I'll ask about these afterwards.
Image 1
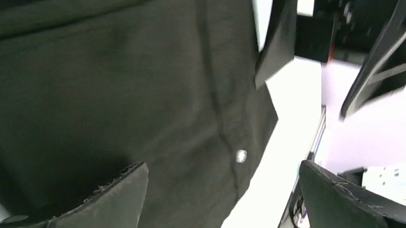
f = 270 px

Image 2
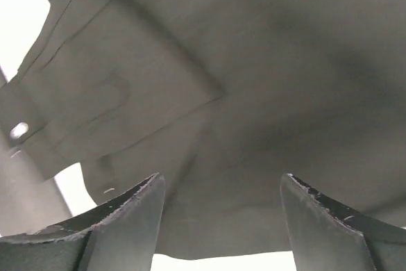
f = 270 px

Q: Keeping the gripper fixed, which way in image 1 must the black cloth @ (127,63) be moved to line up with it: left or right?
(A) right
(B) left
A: A
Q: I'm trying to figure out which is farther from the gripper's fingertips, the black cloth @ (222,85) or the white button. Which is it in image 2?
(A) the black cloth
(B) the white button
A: B
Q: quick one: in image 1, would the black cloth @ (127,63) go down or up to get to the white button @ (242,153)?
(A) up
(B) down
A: B
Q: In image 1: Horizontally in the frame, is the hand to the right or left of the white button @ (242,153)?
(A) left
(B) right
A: A
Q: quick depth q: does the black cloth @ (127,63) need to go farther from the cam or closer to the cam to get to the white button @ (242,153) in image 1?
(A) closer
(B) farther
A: B
